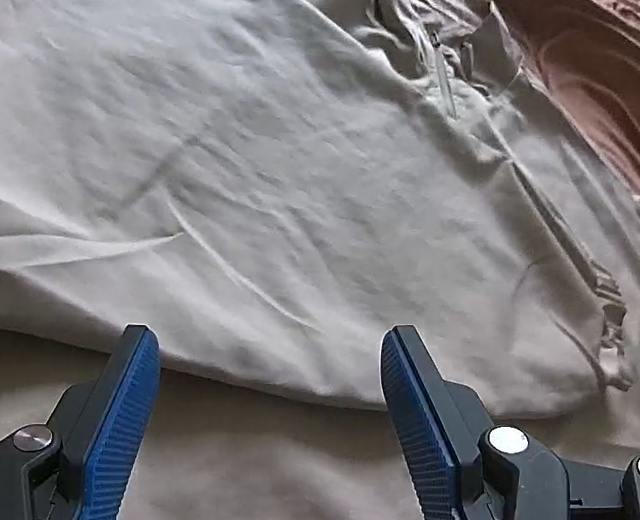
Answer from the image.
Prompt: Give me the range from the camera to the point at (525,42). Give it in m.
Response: It's 0.56 metres away.

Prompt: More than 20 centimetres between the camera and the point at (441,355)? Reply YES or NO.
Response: YES.

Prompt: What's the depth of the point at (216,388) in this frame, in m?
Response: 0.19 metres from the camera.

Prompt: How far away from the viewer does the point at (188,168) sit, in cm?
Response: Roughly 22 centimetres from the viewpoint.

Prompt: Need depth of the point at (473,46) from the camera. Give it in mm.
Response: About 447 millimetres from the camera.

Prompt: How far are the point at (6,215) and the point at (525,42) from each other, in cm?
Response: They're about 60 centimetres apart.

